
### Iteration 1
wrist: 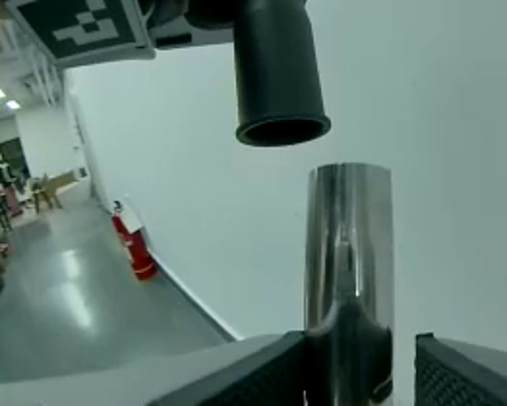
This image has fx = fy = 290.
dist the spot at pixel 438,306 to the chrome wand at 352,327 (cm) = 25.8

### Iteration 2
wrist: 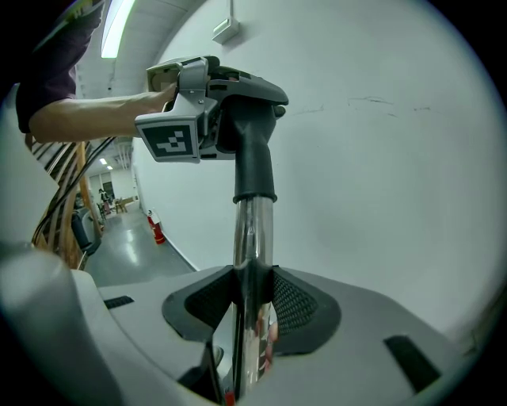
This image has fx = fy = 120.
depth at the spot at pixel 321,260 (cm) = 25.1
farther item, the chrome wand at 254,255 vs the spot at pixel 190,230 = spot at pixel 190,230
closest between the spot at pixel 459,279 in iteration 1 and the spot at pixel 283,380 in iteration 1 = spot at pixel 283,380 in iteration 1
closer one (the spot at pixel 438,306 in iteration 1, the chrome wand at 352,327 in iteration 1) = chrome wand at 352,327 in iteration 1
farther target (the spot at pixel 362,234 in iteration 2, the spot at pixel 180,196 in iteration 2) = spot at pixel 180,196 in iteration 2
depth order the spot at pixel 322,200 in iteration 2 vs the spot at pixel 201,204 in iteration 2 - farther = spot at pixel 201,204 in iteration 2
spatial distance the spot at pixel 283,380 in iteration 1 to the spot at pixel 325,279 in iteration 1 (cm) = 3.9
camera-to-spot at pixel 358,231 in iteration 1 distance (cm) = 9.9
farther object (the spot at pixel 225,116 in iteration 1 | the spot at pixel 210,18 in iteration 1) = spot at pixel 225,116 in iteration 1
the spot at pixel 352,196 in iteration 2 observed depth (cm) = 18.9
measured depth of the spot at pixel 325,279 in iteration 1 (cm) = 10.2
